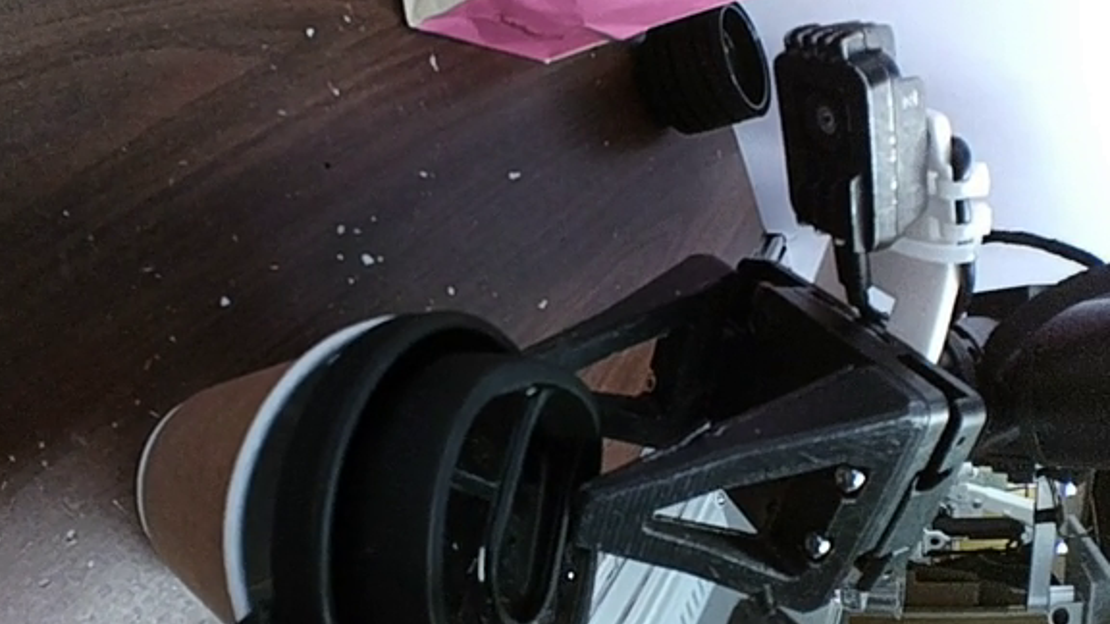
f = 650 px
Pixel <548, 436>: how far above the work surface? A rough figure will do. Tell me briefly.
Its height is 109 mm.
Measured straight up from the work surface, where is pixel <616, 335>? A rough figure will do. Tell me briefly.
It's 96 mm up.
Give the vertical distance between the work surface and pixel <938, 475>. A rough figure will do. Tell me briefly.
It's 180 mm up.
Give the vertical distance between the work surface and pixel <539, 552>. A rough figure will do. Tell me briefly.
Its height is 108 mm.
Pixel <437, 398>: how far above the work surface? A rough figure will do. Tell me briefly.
It's 114 mm up.
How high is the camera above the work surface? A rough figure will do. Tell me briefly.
The camera is at 188 mm.
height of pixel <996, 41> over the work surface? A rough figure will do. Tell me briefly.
It's 279 mm up.
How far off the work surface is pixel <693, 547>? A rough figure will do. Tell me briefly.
Its height is 127 mm.
